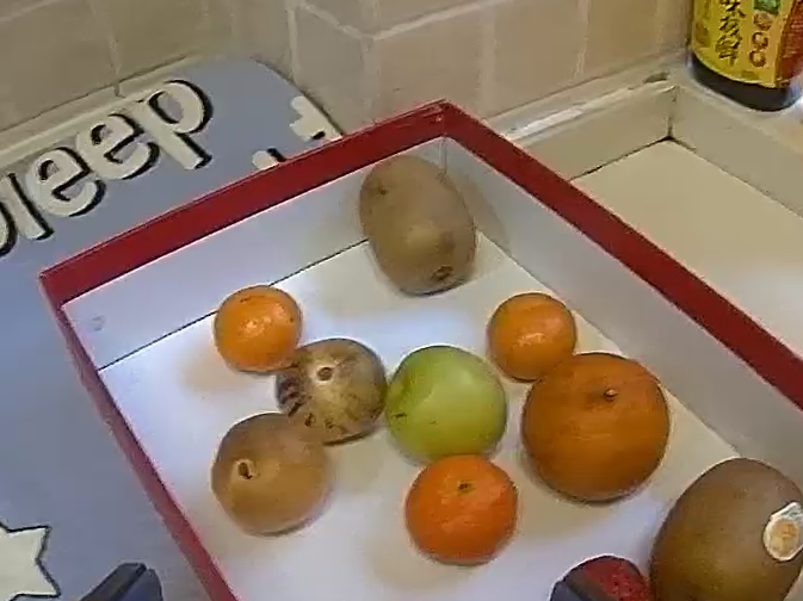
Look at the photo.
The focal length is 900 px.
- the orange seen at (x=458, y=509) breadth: 0.042 m.
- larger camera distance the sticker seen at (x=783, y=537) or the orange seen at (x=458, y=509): The orange.
